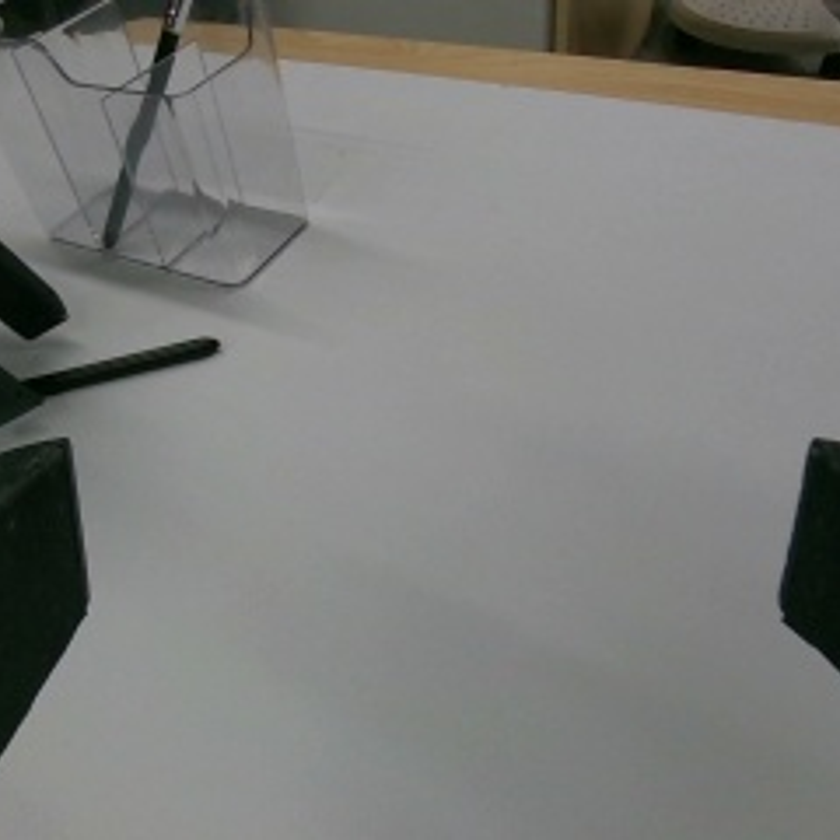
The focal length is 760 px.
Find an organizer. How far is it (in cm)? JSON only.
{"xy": [148, 148], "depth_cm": 29.2}
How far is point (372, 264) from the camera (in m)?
0.329
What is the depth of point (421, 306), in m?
0.305
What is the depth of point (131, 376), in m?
0.299
